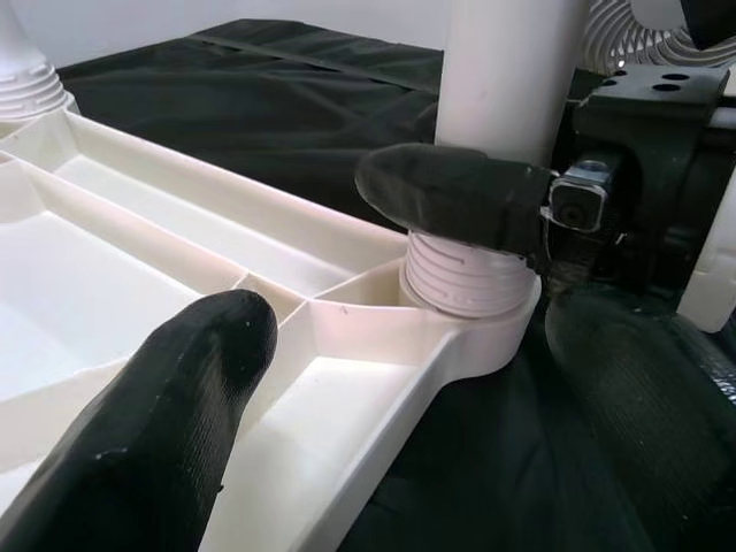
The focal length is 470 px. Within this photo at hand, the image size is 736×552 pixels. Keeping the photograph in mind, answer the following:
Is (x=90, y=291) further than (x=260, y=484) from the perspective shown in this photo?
Yes

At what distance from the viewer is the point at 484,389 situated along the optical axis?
0.563 feet

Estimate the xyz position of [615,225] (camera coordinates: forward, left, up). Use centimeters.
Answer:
(10.6, -5.7, 1.1)

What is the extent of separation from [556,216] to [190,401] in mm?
85

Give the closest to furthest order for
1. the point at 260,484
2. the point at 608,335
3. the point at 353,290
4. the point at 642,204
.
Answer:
the point at 608,335, the point at 642,204, the point at 260,484, the point at 353,290

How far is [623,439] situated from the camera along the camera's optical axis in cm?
7.4

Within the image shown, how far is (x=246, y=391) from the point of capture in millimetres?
89

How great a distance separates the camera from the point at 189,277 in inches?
7.84

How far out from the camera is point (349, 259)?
21.0 cm

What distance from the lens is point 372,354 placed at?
171 millimetres

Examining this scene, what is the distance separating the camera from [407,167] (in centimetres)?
12.7

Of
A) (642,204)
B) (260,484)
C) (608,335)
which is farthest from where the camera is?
(260,484)

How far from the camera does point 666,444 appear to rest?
0.219 ft

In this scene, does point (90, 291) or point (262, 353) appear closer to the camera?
point (262, 353)

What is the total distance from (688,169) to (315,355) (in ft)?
0.42

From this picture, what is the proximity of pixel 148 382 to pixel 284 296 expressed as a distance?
0.11 meters

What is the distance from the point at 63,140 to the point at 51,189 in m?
0.07

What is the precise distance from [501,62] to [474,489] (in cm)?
12.6

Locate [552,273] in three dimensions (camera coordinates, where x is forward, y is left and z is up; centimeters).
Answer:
(11.5, -4.5, 0.0)

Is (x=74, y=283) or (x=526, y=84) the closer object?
(x=526, y=84)

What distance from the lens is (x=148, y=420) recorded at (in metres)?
0.06

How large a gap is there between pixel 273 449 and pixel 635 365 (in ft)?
0.37

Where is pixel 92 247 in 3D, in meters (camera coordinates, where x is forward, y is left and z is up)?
(0.227, 0.138, 0.013)
